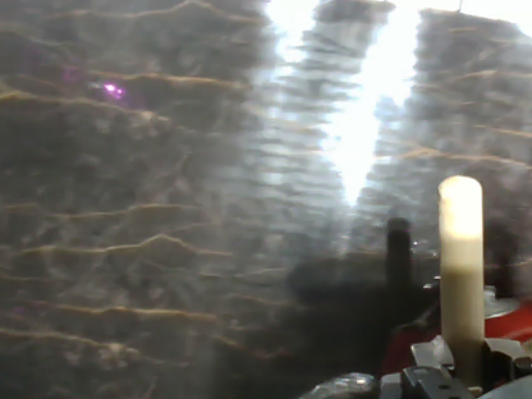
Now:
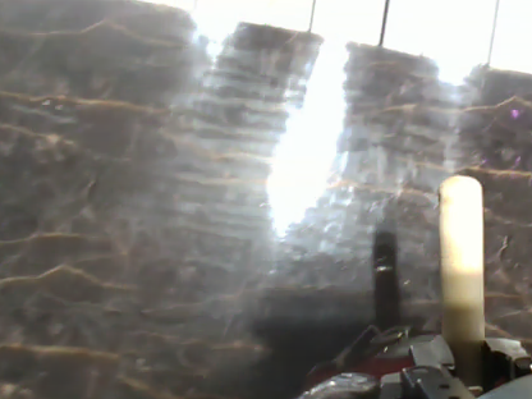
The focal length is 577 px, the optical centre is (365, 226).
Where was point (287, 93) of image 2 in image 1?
[366, 64]
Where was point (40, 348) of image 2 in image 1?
[142, 310]
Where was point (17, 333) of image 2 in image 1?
[122, 297]
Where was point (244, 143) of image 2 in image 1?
[327, 115]
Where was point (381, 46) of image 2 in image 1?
[460, 12]
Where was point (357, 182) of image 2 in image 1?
[435, 150]
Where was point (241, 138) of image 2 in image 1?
[323, 110]
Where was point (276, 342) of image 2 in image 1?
[360, 305]
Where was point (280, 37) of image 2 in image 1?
[360, 8]
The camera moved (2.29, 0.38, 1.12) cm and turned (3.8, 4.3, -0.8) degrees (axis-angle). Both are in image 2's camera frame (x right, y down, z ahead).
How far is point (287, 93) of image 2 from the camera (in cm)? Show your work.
Match in image 1: (366, 64)
Lens distortion: small
With the camera's turn undone = (366, 64) rotated by (-3.8, -4.3, 0.8) degrees = (325, 104)
Disparity in x = 325 - 287 = 38 px
Pixels from centre = 325 - 365 = -40 px
Depth = (focal length * move right - pixels from centre * move ahead) / disparity = (577 * 2.29 - (-40) * 1.12) / 38 = (1321.33 - (-44.8)) / 38 = 1366.13 / 38 = 36.0 cm
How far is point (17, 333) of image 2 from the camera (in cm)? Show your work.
Match in image 1: (122, 297)
Lens distortion: small
With the camera's turn undone = (122, 297) rotated by (-3.8, -4.3, 0.8) degrees = (65, 336)
Disparity in x = 65 - 17 = 48 px
Pixels from centre = 65 - 365 = -300 px
Depth = (focal length * move right - pixels from centre * move ahead) / disparity = (577 * 2.29 - (-300) * 1.12) / 48 = (1321.33 - (-336)) / 48 = 1657.33 / 48 = 34.5 cm
